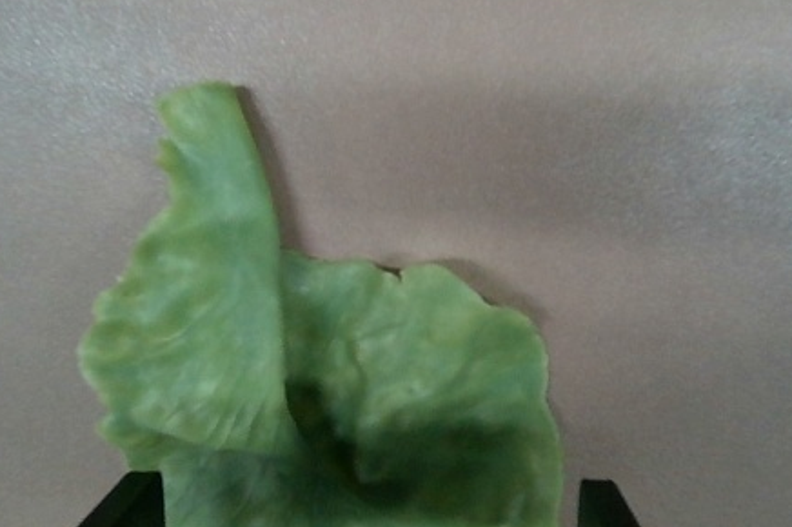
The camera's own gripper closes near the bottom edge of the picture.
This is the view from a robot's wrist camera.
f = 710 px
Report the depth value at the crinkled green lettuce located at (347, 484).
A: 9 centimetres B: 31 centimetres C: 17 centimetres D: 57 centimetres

C

